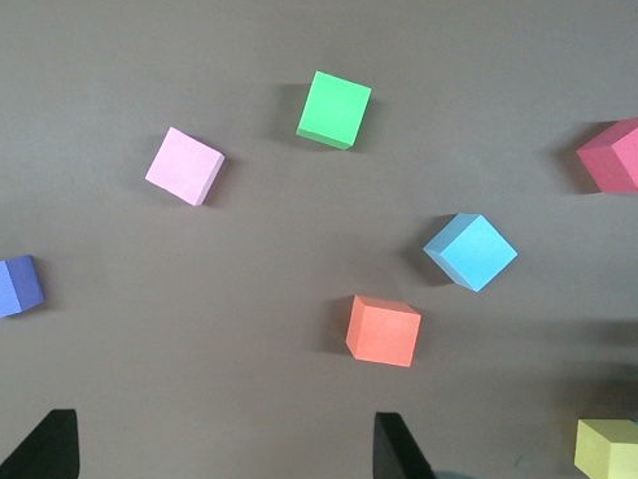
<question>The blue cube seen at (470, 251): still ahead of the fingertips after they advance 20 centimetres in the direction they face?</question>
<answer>Yes.</answer>
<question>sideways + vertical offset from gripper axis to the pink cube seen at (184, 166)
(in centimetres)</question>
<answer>Aligning the claw with the pink cube seen at (184, 166) in gripper coordinates takes 6.7 centimetres to the left and 11.8 centimetres up.</answer>
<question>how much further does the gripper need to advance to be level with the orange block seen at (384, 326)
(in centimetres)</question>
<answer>37.8 centimetres in the pointing direction.</answer>
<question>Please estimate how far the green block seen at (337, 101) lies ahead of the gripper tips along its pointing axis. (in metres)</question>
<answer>Looks like 0.375 metres.</answer>
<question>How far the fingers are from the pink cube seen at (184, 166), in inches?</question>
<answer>The pink cube seen at (184, 166) is 15.9 inches away.</answer>
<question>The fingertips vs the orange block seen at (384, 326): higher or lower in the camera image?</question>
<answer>In the camera image, the fingertips appear lower than the orange block seen at (384, 326).</answer>
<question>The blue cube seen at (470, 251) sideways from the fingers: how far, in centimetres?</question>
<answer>That's 23.7 centimetres to the right.</answer>
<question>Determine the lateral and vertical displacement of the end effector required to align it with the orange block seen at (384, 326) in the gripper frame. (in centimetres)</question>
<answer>To line the gripper up with the orange block seen at (384, 326) in its own frame, it should move 14.8 centimetres to the right and 5.3 centimetres down.</answer>
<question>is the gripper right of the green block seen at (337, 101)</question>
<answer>No.</answer>
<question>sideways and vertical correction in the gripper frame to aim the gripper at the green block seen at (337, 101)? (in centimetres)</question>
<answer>To line the gripper up with the green block seen at (337, 101) in its own frame, it should move 9.3 centimetres to the right and 18.5 centimetres up.</answer>
